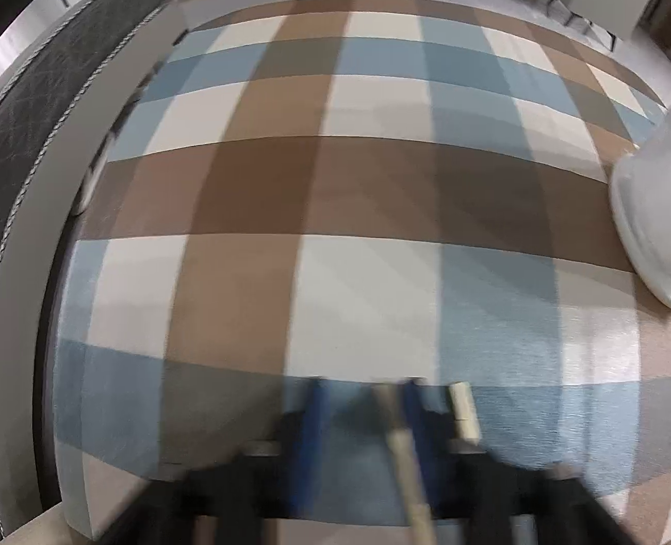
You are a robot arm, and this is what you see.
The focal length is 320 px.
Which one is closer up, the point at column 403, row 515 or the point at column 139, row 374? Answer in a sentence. The point at column 403, row 515 is closer to the camera.
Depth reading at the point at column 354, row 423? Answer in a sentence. Its depth is about 117 millimeters.
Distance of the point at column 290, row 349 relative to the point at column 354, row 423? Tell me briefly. About 40 millimeters.
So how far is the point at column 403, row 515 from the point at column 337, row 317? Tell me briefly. 91 millimeters or so.
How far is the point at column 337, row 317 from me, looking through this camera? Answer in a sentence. That's 132 millimeters.
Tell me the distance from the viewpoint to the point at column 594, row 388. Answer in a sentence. That's 109 millimeters.
